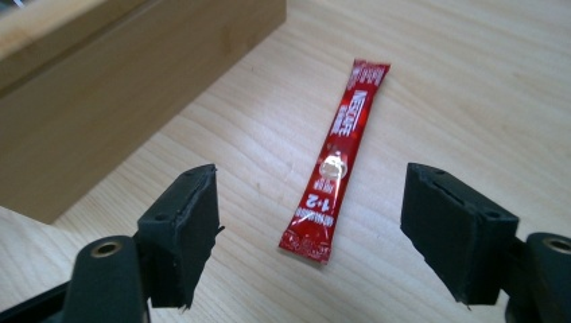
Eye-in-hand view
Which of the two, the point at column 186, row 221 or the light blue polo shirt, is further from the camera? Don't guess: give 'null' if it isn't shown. null
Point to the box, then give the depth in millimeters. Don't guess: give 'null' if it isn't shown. column 128, row 86, 162 mm
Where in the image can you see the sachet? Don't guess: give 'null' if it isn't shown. column 336, row 160
